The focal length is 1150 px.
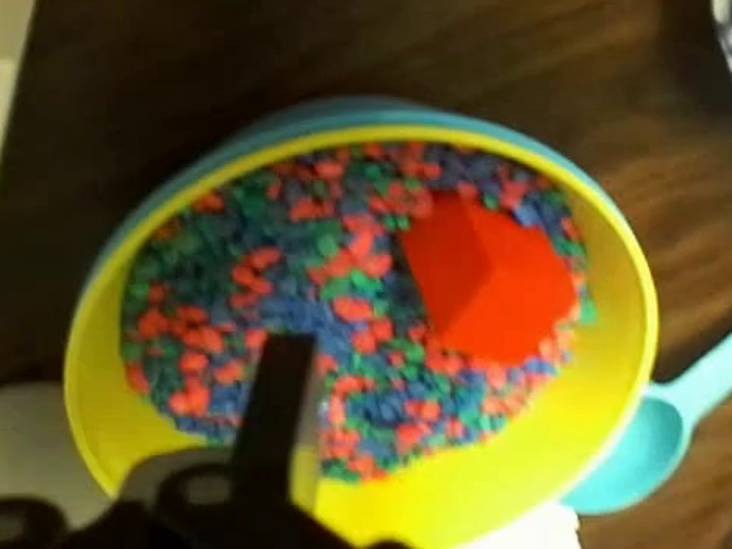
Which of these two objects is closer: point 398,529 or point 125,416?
point 125,416

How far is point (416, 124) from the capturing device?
0.963 ft

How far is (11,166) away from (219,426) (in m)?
0.108

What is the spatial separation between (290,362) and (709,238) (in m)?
0.310

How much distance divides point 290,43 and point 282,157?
6.9 centimetres

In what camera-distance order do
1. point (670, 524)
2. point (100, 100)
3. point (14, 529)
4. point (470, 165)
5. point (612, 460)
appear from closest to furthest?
point (14, 529)
point (470, 165)
point (100, 100)
point (612, 460)
point (670, 524)

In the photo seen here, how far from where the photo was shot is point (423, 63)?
0.362m

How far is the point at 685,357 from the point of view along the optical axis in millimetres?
457

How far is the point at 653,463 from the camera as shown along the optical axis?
469 millimetres

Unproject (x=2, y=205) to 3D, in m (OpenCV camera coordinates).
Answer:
(-0.117, -0.022, 0.374)

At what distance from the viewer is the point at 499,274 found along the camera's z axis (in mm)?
304

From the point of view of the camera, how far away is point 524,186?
0.325 m

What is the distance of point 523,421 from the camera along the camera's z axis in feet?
1.344

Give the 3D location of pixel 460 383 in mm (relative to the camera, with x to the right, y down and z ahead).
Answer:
(32, 37, 386)

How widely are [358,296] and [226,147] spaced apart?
2.77 inches

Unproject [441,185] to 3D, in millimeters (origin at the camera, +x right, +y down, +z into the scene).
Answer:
(22, -25, 325)

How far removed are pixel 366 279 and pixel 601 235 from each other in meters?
0.072

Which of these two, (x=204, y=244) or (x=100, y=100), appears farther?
(x=100, y=100)

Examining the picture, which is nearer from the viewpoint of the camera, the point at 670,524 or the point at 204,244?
the point at 204,244

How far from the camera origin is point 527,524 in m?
0.455

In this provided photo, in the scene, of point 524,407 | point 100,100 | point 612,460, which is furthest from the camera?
point 612,460

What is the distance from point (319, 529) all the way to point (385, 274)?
25.0cm

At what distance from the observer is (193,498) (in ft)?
0.372
